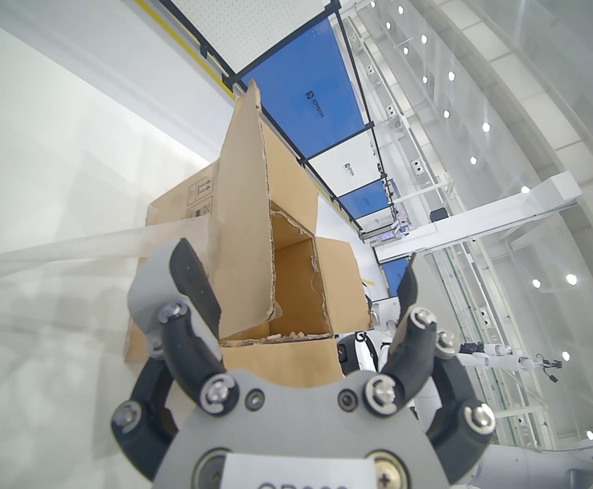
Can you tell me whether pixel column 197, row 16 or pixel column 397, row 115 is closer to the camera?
Pixel column 197, row 16
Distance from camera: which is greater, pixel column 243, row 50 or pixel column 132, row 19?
Pixel column 243, row 50
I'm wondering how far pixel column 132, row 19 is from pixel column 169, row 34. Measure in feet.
~1.0 feet
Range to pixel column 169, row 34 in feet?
~4.8 feet
